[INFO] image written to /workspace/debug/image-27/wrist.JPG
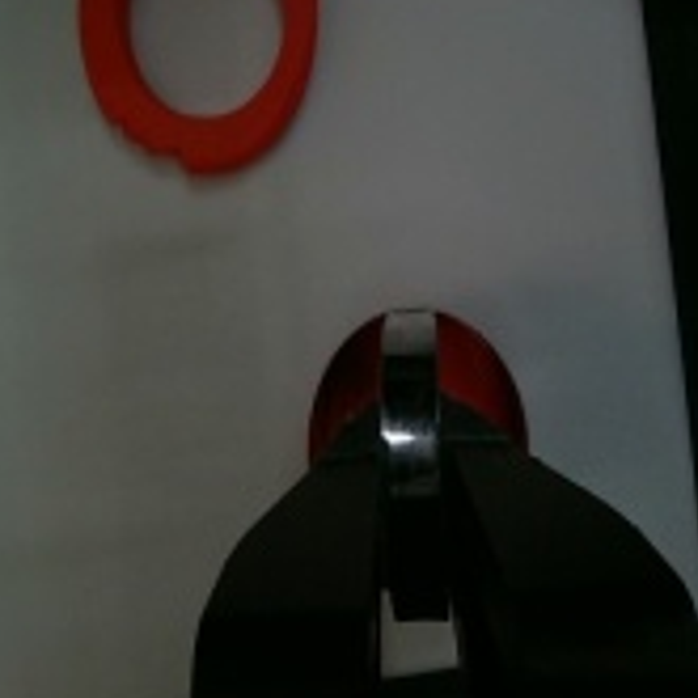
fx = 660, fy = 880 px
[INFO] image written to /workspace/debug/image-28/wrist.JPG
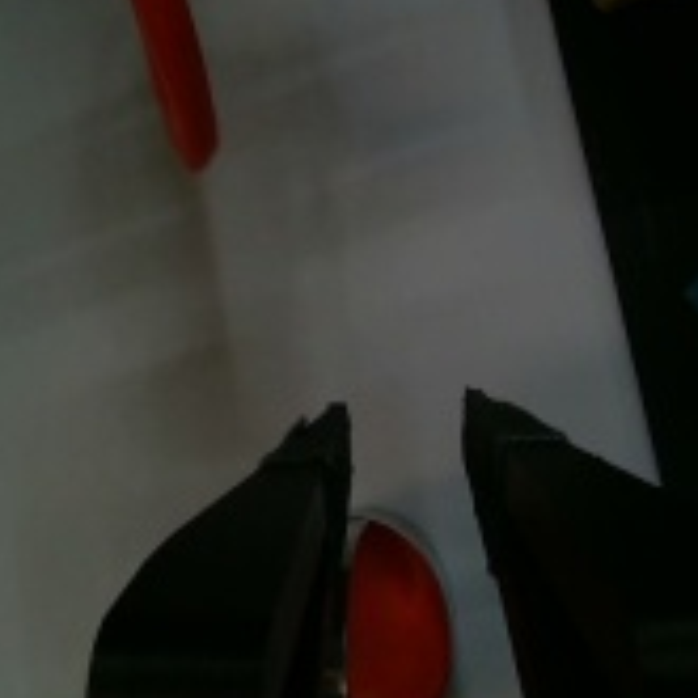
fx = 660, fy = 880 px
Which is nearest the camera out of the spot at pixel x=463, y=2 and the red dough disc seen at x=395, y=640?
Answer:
the red dough disc seen at x=395, y=640
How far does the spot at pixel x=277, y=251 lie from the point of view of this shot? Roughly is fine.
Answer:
0.23m
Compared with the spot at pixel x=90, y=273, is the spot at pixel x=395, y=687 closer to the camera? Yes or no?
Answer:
yes
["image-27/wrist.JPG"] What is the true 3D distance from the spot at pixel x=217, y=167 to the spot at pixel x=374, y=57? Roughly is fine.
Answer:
0.06m
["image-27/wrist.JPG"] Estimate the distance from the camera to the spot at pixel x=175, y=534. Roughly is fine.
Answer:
0.21m
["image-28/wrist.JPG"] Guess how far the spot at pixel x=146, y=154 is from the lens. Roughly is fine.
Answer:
0.25m
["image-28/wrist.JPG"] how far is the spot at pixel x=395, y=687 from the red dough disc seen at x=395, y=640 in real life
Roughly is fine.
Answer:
0.01m
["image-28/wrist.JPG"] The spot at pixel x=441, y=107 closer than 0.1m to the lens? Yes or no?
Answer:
no
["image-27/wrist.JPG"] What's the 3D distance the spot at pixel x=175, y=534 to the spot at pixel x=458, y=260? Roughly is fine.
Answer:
0.11m
